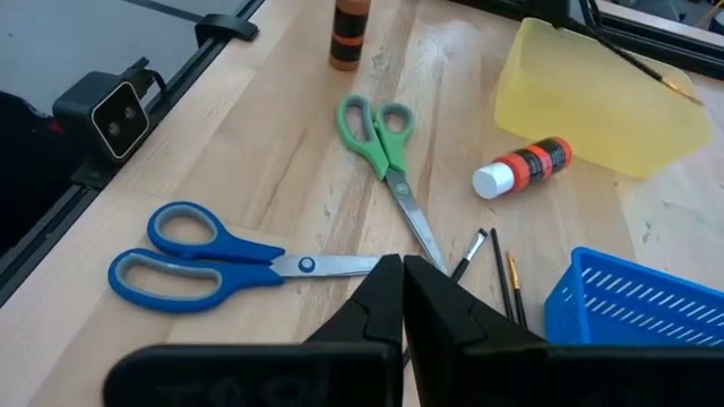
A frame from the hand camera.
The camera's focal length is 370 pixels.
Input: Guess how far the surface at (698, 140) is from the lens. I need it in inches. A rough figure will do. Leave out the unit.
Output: 13
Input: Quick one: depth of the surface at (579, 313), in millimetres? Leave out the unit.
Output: 202
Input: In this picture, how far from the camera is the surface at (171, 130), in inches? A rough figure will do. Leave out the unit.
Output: 12
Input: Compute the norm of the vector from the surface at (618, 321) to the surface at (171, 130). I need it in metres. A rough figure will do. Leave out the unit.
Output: 0.37
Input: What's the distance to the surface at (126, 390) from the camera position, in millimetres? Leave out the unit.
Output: 36
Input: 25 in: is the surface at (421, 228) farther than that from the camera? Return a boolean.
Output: false
